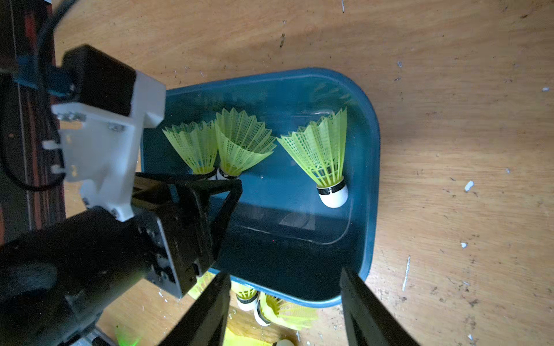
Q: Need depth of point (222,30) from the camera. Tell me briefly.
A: Roughly 23.8 centimetres from the viewpoint.
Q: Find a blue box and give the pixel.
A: (373,149)
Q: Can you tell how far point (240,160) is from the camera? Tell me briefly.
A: I'd say 19.3 centimetres.
